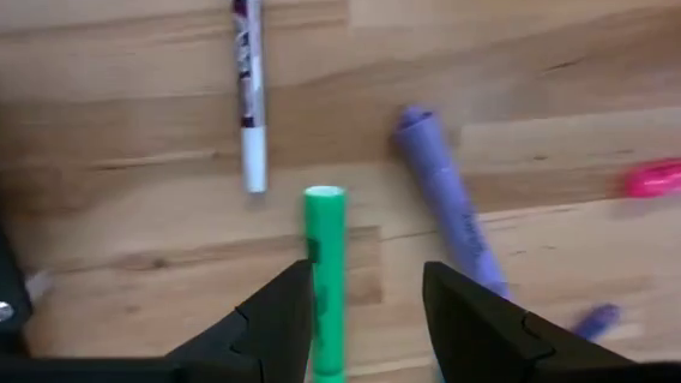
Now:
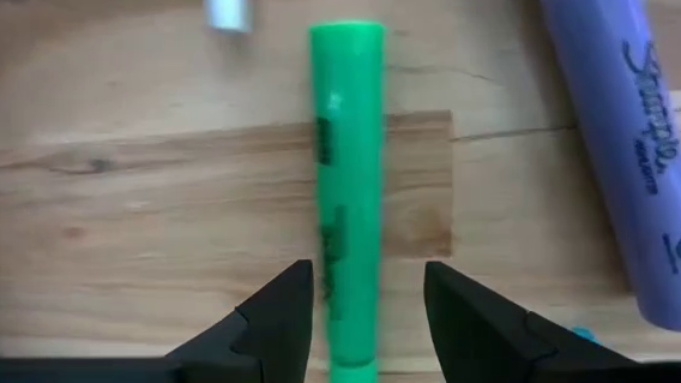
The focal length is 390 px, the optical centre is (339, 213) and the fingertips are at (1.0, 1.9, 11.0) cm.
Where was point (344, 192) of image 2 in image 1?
[326, 277]
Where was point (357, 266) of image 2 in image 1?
[332, 316]
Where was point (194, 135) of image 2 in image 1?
[225, 244]
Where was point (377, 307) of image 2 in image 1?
[344, 338]
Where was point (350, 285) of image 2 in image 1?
[329, 327]
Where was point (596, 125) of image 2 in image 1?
[448, 236]
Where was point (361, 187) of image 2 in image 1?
[333, 274]
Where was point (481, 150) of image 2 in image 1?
[395, 245]
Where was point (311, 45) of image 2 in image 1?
[304, 199]
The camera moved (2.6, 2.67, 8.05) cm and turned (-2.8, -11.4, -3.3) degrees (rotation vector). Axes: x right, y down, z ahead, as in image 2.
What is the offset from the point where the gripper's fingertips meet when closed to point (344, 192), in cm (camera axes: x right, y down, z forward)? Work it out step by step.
Same point in image 1: (326, 277)
Lens distortion: small
Corrected for the turn = (326, 277) rotated by (2.8, 11.4, 3.3) degrees = (401, 260)
Disparity in y = 260 − 192 = 68 px
Pixels from centre = 260 − 213 = 47 px
Depth = (focal length × move down − pixels from centre × move ahead) ÷ disparity = (390 × 2.67 − 47 × 8.05) ÷ 68 = (1041.3 − 378.35) ÷ 68 = 662.95 ÷ 68 = 9.7 cm
Right of the camera = (x − centre x) × depth ÷ focal length = (344 − 339) × 9.7 ÷ 390 = 0.1 cm
Down from the camera = (y − centre y) × depth ÷ focal length = (192 − 213) × 9.7 ÷ 390 = -0.5 cm
Offset = (right, down, depth) − fingertips = (0.1, -0.5, 9.7) − (1.0, 1.9, 11.0) = (-0.9, -2.4, -1.3) cm
Between the fingers? no
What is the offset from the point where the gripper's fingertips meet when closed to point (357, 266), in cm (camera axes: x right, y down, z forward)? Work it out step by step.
Same point in image 1: (332, 316)
Lens distortion: small
Corrected for the turn = (332, 316) rotated by (2.8, 11.4, 3.3) degrees = (405, 299)
Disparity in x = 405 − 357 = 48 px
Pixels from centre = 405 − 339 = 66 px
Depth = (focal length × move right − pixels from centre × move ahead) ÷ disparity = (390 × 2.6 − 66 × 8.05) ÷ 48 = (1014 − 531.3) ÷ 48 = 482.7 ÷ 48 = 10.1 cm
Right of the camera = (x − centre x) × depth ÷ focal length = (357 − 339) × 10.1 ÷ 390 = 0.5 cm
Down from the camera = (y − centre y) × depth ÷ focal length = (266 − 213) × 10.1 ÷ 390 = 1.4 cm
Offset = (right, down, depth) − fingertips = (0.5, 1.4, 10.1) − (1.0, 1.9, 11.0) = (-0.5, -0.5, -0.9) cm
Between the fingers? yes
